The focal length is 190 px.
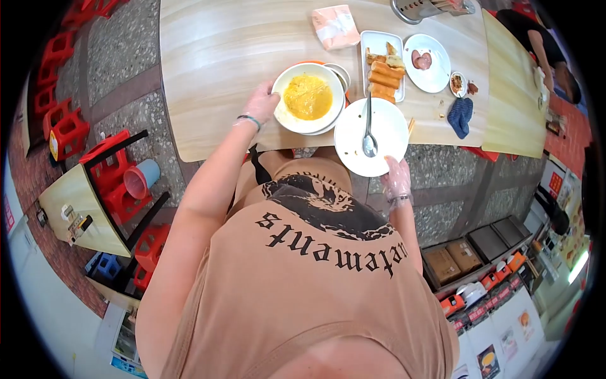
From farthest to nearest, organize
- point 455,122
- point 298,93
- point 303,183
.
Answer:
point 455,122, point 298,93, point 303,183

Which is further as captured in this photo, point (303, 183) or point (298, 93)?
point (298, 93)

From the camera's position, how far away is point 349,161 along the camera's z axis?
16.52 inches

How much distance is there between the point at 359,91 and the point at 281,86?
8.91 inches

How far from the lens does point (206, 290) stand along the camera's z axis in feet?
0.453

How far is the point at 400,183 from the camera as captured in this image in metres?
0.389

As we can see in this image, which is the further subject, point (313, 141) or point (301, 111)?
point (313, 141)

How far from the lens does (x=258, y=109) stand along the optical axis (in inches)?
13.78

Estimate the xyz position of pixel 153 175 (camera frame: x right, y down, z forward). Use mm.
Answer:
(-1207, -140, 1224)

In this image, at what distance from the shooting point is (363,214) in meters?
0.249

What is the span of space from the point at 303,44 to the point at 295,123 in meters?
0.231

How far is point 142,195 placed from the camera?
42.98 inches

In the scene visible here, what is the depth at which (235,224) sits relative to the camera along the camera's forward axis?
204mm

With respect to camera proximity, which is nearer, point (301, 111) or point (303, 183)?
point (303, 183)

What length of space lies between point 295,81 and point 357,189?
1189mm

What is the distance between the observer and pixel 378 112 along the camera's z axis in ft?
1.263

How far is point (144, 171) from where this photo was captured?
3.782 ft

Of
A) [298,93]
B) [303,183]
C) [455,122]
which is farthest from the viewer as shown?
[455,122]

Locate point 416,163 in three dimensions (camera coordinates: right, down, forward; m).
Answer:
(0.938, -0.239, 1.390)

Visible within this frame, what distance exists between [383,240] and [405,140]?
0.911 feet

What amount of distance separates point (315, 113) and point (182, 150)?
41.6 cm

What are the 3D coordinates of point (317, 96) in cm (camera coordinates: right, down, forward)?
(3.8, -24.0, 44.2)

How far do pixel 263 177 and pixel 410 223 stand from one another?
33.2 centimetres
